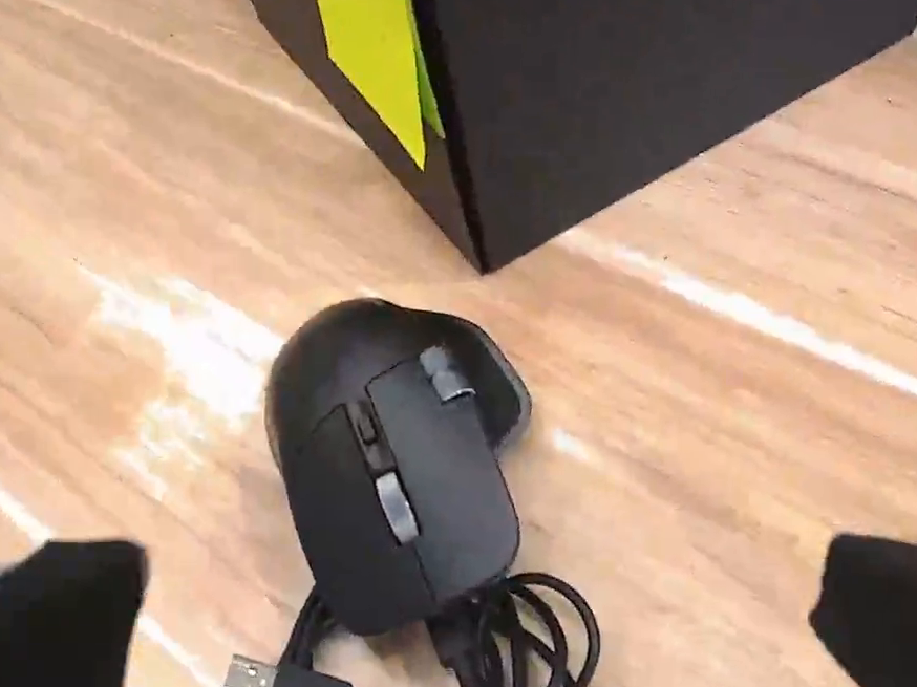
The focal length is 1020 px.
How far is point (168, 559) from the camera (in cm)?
31.3
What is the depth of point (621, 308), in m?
0.352
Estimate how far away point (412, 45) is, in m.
0.296
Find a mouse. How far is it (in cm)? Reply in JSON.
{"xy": [389, 402], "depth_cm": 28.2}
